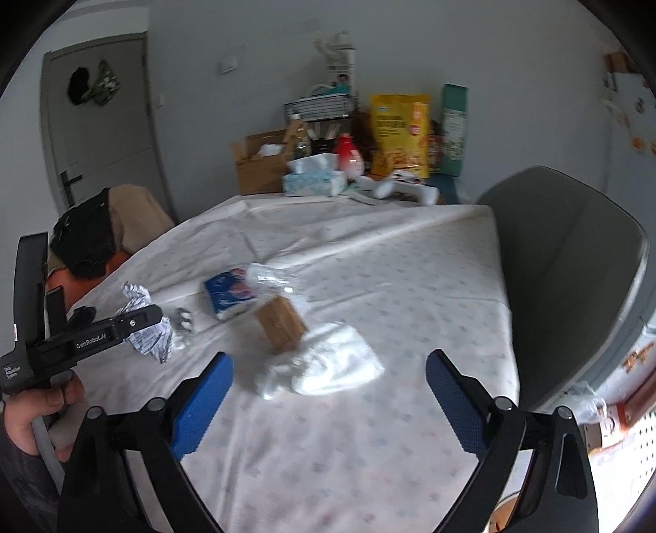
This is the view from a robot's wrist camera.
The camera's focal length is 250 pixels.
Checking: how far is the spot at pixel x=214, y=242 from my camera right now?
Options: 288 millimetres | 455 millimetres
455 millimetres
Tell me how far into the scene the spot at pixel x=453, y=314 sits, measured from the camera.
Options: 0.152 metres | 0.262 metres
0.262 metres
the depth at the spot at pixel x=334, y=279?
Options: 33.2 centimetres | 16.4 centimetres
33.2 centimetres
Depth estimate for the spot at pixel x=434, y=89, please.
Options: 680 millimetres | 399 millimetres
680 millimetres
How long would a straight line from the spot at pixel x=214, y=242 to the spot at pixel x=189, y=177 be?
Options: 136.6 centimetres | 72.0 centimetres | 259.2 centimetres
136.6 centimetres
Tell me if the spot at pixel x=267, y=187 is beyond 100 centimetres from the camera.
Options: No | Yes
No
